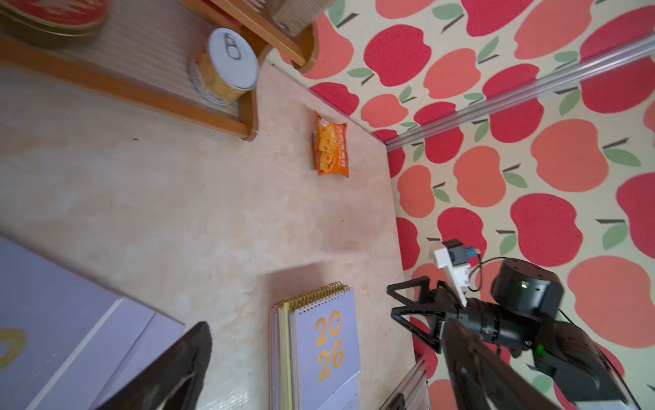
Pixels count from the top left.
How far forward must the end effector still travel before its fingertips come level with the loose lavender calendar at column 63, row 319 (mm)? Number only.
74
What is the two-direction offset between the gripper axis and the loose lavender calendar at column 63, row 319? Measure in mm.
left: 229, down: 91
